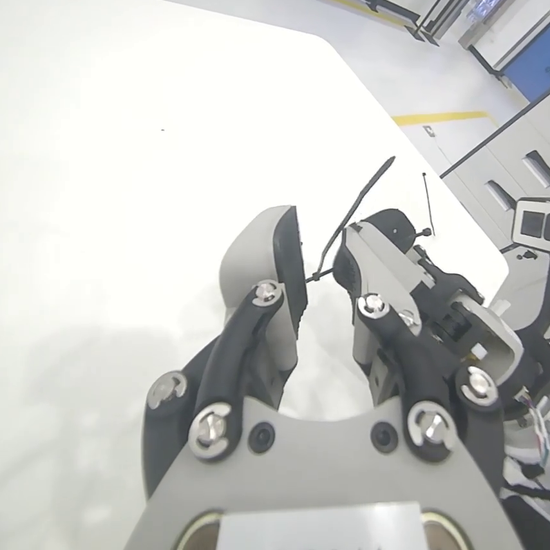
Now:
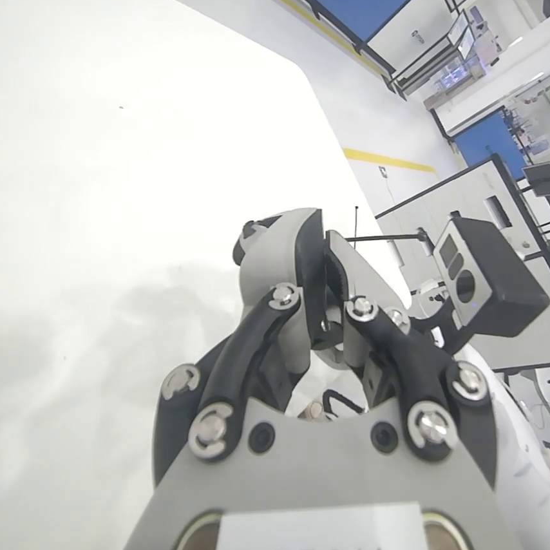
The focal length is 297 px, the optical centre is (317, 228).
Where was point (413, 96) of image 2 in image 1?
[445, 38]
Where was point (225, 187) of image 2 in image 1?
[278, 190]
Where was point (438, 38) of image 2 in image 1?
out of view
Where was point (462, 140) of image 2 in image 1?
[513, 70]
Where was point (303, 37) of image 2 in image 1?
[316, 11]
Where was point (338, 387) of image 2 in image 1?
hidden
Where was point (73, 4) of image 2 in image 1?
[82, 40]
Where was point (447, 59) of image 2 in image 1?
out of view
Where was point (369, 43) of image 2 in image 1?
out of view
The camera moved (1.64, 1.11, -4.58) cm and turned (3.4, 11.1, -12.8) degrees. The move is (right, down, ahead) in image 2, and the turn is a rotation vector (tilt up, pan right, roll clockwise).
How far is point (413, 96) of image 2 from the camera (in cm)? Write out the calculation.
Same point in image 1: (445, 38)
Lens distortion: small
Corrected for the turn = (445, 38) rotated by (-3.4, -11.1, 12.8) degrees = (411, 97)
Disparity in x = 411 - 413 = -2 px, too small to triangulate
Depth ≈ 392.9 cm
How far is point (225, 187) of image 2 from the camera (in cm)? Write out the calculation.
Same point in image 1: (278, 190)
Lens distortion: small
Corrected for the turn = (278, 190) rotated by (-3.4, -11.1, 12.8) degrees = (226, 192)
Disparity in y = 192 - 187 = 5 px, too small to triangulate
Depth ≈ 35.8 cm
